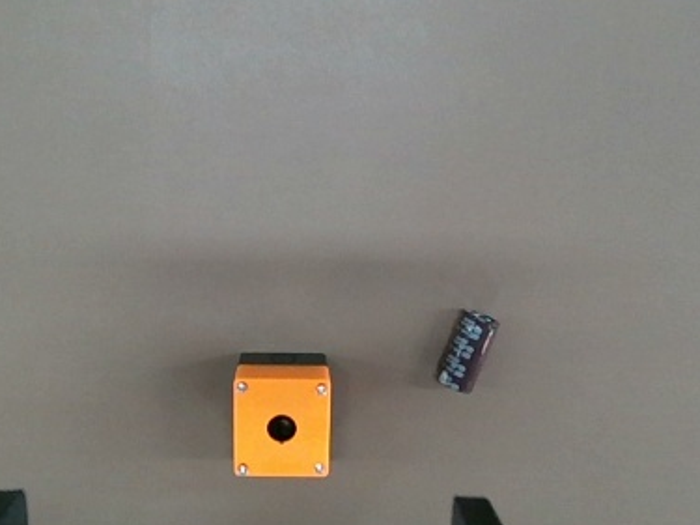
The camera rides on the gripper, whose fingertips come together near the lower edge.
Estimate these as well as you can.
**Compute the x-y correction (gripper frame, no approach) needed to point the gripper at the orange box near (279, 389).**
0.3 cm to the right, 8.5 cm down

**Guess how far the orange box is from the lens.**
53.6 cm

